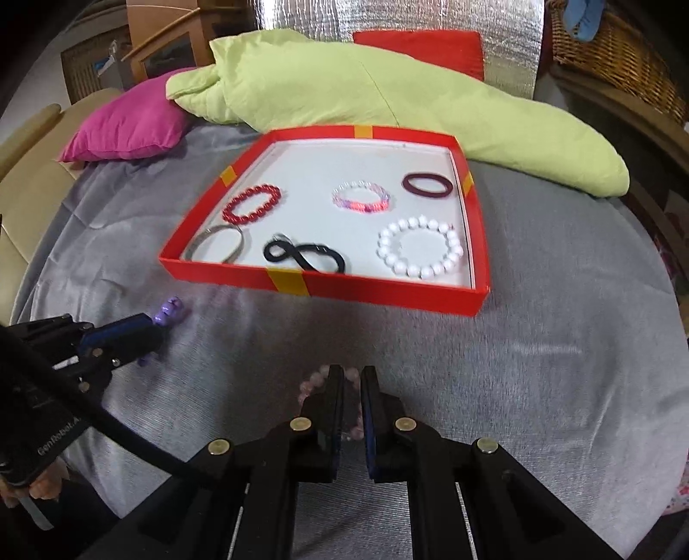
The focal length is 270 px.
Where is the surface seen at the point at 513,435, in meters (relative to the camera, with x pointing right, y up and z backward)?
(0.099, -0.079, -0.122)

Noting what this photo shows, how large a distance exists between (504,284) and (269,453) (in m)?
0.20

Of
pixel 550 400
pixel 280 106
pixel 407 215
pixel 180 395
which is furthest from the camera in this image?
pixel 280 106

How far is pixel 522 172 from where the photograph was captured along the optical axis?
0.30 m

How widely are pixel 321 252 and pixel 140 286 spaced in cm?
19.2

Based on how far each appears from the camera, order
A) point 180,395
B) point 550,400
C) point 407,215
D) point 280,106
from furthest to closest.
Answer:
point 280,106
point 407,215
point 180,395
point 550,400

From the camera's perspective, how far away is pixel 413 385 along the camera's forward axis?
14.6cm

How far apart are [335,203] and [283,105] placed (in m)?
0.24

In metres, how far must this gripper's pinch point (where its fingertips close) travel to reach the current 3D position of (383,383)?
0.03

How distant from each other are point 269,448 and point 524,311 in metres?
0.19

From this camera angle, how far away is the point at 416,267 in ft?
0.59

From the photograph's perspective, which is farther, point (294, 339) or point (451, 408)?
point (294, 339)

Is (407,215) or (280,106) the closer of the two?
(407,215)

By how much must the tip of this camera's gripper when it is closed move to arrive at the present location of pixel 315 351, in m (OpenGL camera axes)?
(-0.022, 0.006, -0.034)

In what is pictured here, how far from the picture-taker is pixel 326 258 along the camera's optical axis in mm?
202

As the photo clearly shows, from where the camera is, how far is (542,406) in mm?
128

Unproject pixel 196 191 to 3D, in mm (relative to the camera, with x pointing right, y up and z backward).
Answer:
(-211, 155, -299)

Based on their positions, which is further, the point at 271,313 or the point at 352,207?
the point at 352,207

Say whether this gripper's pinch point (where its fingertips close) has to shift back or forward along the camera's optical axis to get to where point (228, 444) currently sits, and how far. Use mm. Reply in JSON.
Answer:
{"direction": "back", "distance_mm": 63}

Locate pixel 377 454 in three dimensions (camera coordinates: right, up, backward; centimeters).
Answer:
(0.8, -4.6, -7.1)

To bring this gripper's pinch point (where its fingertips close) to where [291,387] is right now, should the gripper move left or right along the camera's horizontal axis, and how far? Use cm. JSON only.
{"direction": "left", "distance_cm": 3.6}

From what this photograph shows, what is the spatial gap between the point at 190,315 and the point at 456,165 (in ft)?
1.05

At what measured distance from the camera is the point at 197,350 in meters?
0.17

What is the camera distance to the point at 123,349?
0.11 m

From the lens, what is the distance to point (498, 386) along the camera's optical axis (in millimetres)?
139

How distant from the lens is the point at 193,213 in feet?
0.75

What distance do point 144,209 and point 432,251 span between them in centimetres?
40.9
